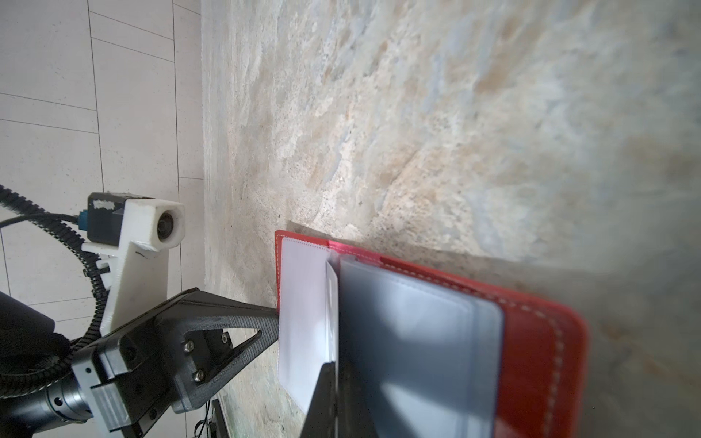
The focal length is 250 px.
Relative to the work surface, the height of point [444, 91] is 0 millimeters.
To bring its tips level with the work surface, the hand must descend 22 millimeters.
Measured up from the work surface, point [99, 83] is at 158 millimeters.
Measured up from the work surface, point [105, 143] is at 158 millimeters.
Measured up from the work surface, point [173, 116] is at 46 millimeters.
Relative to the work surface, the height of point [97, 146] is 170 millimeters.
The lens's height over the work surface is 73 millimeters.
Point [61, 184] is 222 millimeters above the work surface.
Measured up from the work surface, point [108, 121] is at 151 millimeters.
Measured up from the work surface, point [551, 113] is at 0 millimeters.
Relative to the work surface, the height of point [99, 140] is 165 millimeters.
